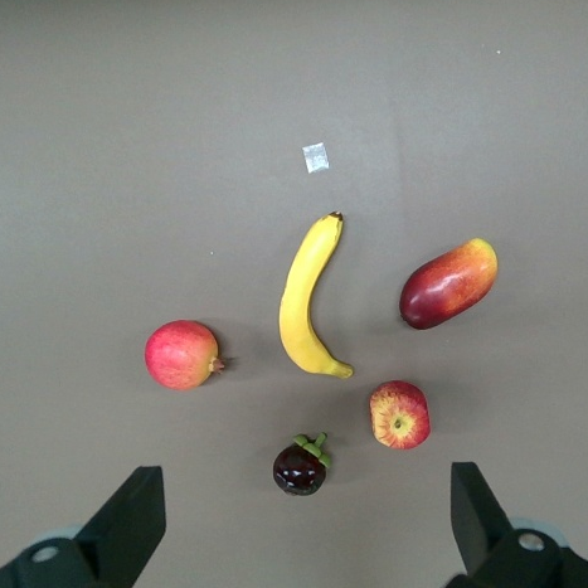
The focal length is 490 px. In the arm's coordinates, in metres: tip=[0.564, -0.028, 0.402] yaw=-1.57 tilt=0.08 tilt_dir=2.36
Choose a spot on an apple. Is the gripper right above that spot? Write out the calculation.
Apple: pixel (399, 414)
Spot straight below the gripper: (352, 294)
Offset right in the image ≈ 0.051 m
Offset up in the image ≈ -0.121 m
Image right, in the arm's axes = (cos(yaw), sin(yaw)) = (cos(-1.57), sin(-1.57)) = (0.001, -1.000)
Image up, in the arm's axes = (-sin(yaw), cos(yaw)) = (1.000, 0.001)
Move = offset right × image right + offset up × image up = 0.051 × (0.001, -1.000) + (-0.121) × (1.000, 0.001) = (-0.121, -0.051) m
Target = tip + move = (0.564, -0.028) + (-0.121, -0.051) = (0.443, -0.079) m
Length of the move = √((-0.121)² + (-0.051)²) = 0.131 m
Lined up (within 0.02 m)? 0.131 ≥ 0.02, so no
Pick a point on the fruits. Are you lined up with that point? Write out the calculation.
Fruits: pixel (299, 471)
Spot straight below the gripper: (352, 294)
Offset right in the image ≈ -0.061 m
Offset up in the image ≈ -0.193 m
Image right, in the arm's axes = (cos(yaw), sin(yaw)) = (cos(-1.57), sin(-1.57)) = (0.001, -1.000)
Image up, in the arm's axes = (-sin(yaw), cos(yaw)) = (1.000, 0.001)
Move = offset right × image right + offset up × image up = -0.061 × (0.001, -1.000) + (-0.193) × (1.000, 0.001) = (-0.193, 0.061) m
Target = tip + move = (0.564, -0.028) + (-0.193, 0.061) = (0.371, 0.033) m
Length of the move = √((-0.193)² + 0.061²) = 0.202 m
Lined up (within 0.02 m)? 0.202 ≥ 0.02, so no
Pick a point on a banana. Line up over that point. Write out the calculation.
Banana: pixel (306, 299)
Spot straight below the gripper: (352, 294)
Offset right in the image ≈ -0.049 m
Offset up in the image ≈ -0.001 m
Image right, in the arm's axes = (cos(yaw), sin(yaw)) = (cos(-1.57), sin(-1.57)) = (0.001, -1.000)
Image up, in the arm's axes = (-sin(yaw), cos(yaw)) = (1.000, 0.001)
Move = offset right × image right + offset up × image up = -0.049 × (0.001, -1.000) + (-0.001) × (1.000, 0.001) = (-0.001, 0.049) m
Target = tip + move = (0.564, -0.028) + (-0.001, 0.049) = (0.563, 0.021) m
Length of the move = √((-0.001)² + 0.049²) = 0.049 m
Lined up already (within 0.02 m)? 0.049 ≥ 0.02, so no
